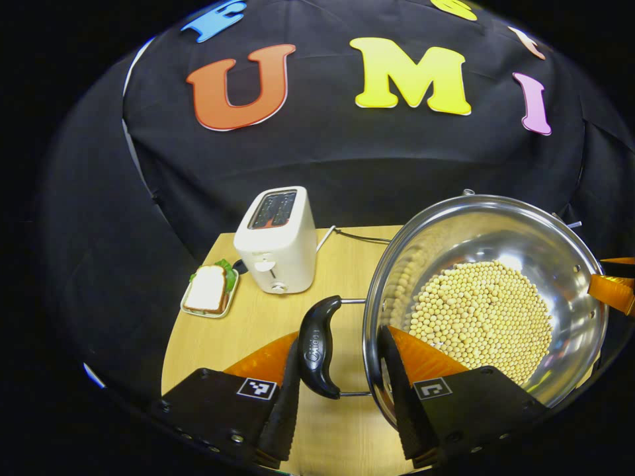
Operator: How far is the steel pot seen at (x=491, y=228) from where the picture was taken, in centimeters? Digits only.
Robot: 16.9
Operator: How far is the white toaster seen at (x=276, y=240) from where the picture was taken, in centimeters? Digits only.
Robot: 34.0
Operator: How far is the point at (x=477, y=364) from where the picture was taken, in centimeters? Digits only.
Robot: 11.5
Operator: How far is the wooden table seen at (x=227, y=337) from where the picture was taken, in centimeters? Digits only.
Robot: 35.4
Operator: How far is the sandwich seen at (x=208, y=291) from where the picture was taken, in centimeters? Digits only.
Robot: 40.7
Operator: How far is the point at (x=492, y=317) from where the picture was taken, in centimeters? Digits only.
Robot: 13.9
